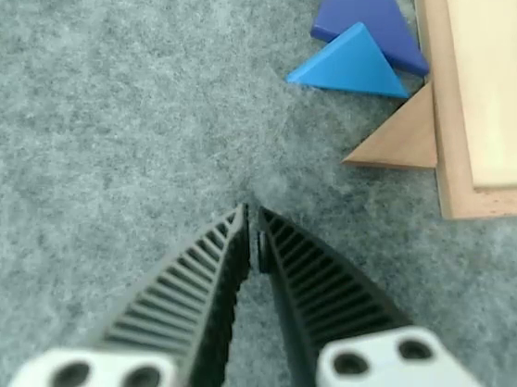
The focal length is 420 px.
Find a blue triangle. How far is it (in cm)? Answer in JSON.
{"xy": [352, 63], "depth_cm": 15.3}
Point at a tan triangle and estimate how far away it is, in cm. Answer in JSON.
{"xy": [403, 143], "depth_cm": 15.3}
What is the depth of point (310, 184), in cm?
15.0
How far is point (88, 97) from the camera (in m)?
0.148
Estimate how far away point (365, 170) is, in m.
0.153
